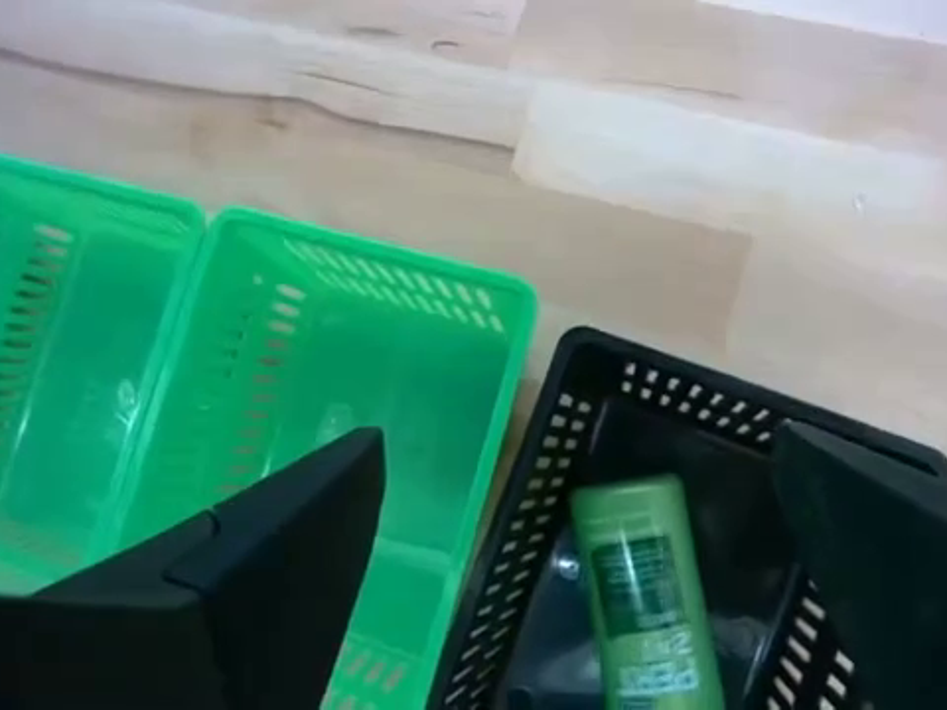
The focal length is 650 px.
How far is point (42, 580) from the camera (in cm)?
24.0
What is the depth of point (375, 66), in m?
0.272
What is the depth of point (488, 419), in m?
0.243
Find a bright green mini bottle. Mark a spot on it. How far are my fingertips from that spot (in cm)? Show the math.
Where the fingertips would meet: at (595, 463), depth ≈ 10.9 cm
Bright green mini bottle: at (640, 580), depth ≈ 20.4 cm
Forward = object depth - fingertip depth = 20.4 - 10.9 = 9.5 cm
Right of the fingertips ≈ 2.3 cm
Down from the fingertips ≈ 5.3 cm
Distance = sqrt(forward^2 + right^2 + down^2) = sqrt(9.5^2 + 2.3^2 + 5.3^2) = 11.1 cm
